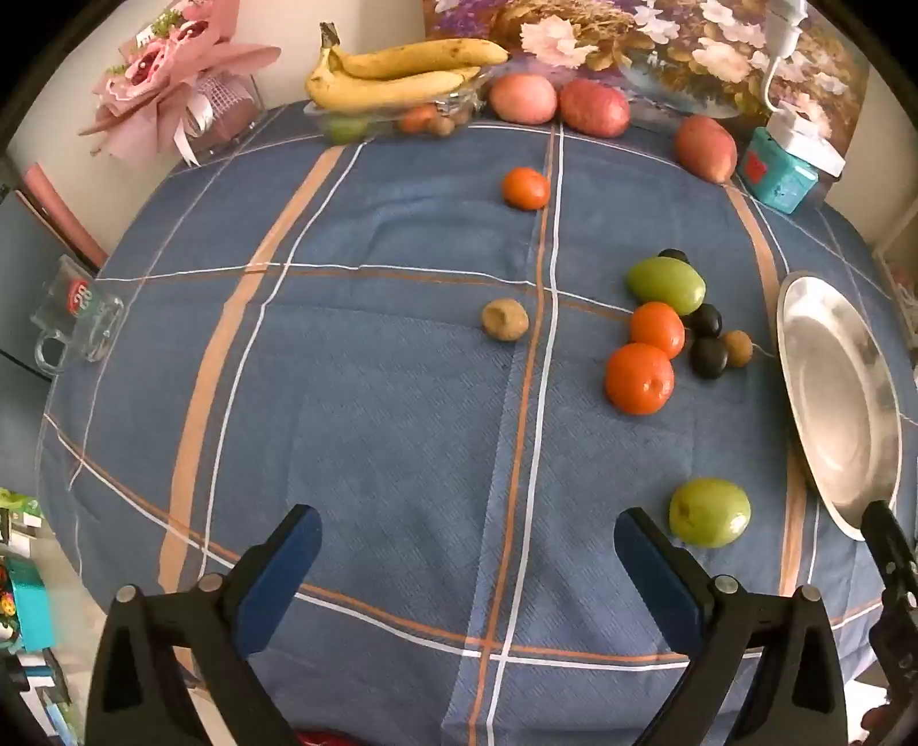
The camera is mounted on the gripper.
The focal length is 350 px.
farther from camera (the green fruit seen at (709, 511) vs the small brown fruit seen at (505, 319)) = small brown fruit
width across the small brown fruit seen at (505, 319) (m) = 0.027
camera depth of the orange seen at (638, 371) (m) = 0.168
